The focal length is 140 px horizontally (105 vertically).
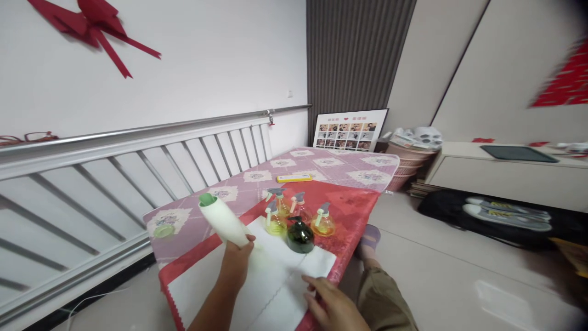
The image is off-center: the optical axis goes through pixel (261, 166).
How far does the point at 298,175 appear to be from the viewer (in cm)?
91.0

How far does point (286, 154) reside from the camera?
137.1cm

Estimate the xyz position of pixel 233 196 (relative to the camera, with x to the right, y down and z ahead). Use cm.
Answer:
(-16.3, 22.5, 82.6)

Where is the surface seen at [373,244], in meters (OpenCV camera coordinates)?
(0.597, 0.554, 0.770)

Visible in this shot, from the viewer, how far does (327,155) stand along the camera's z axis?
1.22m

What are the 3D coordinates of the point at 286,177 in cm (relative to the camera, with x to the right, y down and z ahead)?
(15.2, 9.1, 90.9)

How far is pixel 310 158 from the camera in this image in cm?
122.8

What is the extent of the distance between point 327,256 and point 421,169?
1.35 meters

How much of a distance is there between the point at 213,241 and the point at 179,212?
314 mm

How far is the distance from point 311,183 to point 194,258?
699 mm

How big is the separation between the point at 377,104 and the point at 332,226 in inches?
54.89

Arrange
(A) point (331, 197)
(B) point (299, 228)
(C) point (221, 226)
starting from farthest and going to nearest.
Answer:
1. (A) point (331, 197)
2. (B) point (299, 228)
3. (C) point (221, 226)

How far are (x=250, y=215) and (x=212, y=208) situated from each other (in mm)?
317

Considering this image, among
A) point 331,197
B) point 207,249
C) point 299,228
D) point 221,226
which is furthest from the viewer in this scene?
point 331,197

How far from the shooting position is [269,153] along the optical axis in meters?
1.32

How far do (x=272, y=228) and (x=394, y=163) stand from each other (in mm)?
971

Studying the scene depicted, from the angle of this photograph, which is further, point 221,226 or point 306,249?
point 306,249

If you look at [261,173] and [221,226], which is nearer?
[221,226]

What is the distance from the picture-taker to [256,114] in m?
1.07

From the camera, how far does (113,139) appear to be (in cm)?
57.2

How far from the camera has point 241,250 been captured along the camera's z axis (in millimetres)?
333

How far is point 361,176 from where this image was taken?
83.0cm

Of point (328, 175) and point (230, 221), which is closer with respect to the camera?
point (230, 221)
